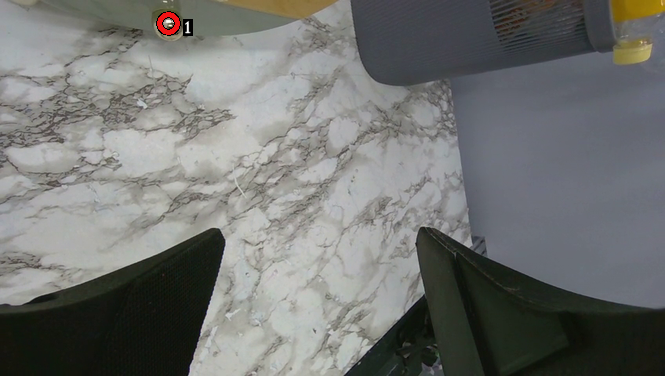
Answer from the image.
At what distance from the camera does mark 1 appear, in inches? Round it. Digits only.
10
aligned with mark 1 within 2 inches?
no
